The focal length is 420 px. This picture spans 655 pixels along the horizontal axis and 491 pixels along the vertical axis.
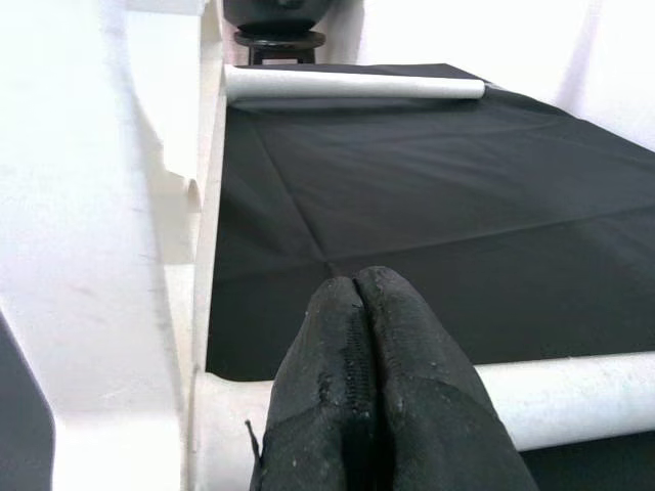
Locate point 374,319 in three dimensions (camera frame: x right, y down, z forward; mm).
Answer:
(8, 14, 75)

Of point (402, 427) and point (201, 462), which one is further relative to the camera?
point (201, 462)

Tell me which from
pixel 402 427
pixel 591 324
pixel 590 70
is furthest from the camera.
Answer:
pixel 590 70

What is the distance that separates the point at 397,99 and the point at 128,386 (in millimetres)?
776

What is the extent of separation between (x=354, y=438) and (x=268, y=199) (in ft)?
1.331

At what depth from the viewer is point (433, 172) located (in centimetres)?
53.7

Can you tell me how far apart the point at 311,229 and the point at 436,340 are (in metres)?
0.340

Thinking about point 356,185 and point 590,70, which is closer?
point 356,185

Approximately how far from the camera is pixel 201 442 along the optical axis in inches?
4.66

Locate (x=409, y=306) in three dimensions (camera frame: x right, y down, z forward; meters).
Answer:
(0.015, 0.012, 0.077)

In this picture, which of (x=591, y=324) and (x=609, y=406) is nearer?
(x=609, y=406)

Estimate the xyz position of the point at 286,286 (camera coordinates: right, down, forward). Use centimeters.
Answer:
(-3.5, 3.4, 33.3)

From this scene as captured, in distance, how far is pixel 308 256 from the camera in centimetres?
37.0

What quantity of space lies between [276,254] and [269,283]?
4.2 cm

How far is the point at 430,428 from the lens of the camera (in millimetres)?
56

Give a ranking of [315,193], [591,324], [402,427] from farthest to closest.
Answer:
[315,193] → [591,324] → [402,427]

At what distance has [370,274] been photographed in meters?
0.091

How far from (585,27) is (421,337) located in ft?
2.852

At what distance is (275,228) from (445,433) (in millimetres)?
356

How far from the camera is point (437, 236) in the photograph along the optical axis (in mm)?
411

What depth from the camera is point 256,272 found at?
0.345 meters

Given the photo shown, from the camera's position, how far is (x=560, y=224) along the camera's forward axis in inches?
17.55

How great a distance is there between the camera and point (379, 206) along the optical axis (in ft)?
1.490
